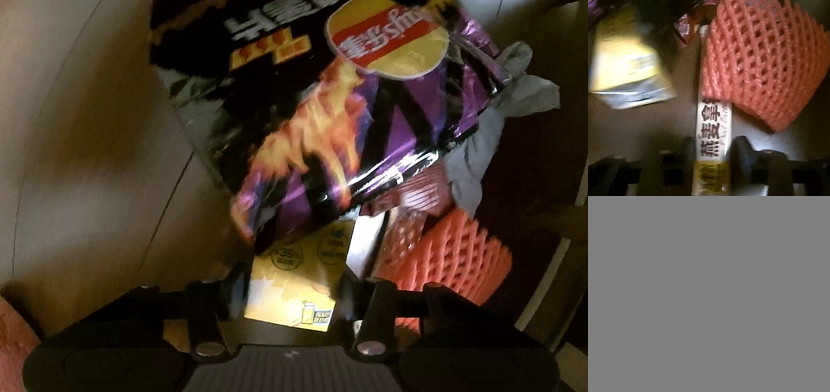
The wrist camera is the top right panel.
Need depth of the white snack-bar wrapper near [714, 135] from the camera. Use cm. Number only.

15.4

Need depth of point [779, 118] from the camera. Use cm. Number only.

15.3

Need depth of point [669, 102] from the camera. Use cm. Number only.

18.2

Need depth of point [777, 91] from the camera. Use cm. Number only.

14.8

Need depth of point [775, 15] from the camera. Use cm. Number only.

14.4

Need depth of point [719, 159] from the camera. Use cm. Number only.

15.0

